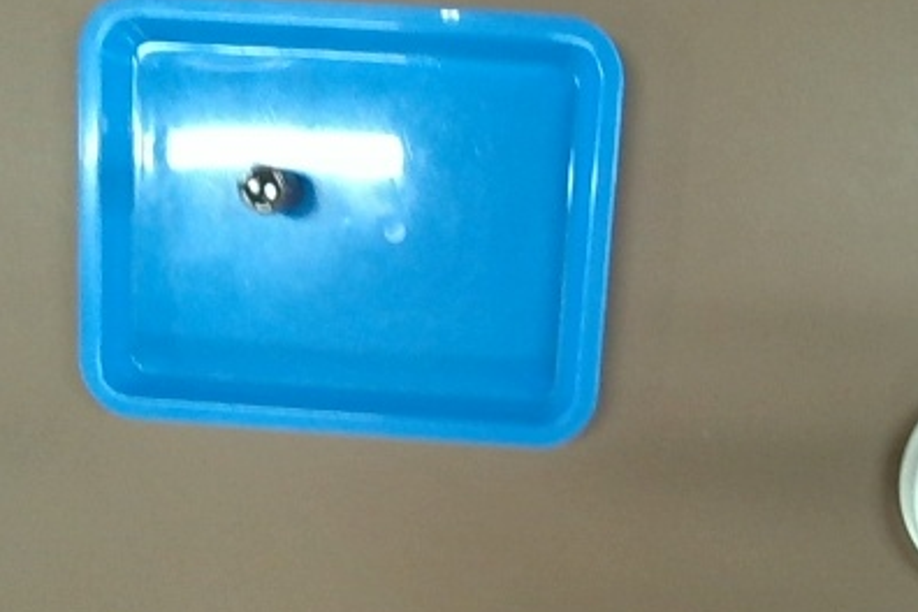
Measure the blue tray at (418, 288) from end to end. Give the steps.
Physical size: about 33.3 cm
Endpoints: (79, 200), (608, 234)
Apparent size = sqrt((608 - 79)^2 + (234 - 200)^2) = 530 px
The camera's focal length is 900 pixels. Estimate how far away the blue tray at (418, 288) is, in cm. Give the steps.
Depth = focal length * physical size / apparent size = 900 * 33.3 / 530 = 56.5 cm
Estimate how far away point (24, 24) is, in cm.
56.9
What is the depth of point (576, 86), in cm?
56.2
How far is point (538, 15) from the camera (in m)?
0.530
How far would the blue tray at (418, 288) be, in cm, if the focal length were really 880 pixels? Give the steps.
Depth = focal length * physical size / apparent size = 880 * 33.3 / 530 = 55.3 cm
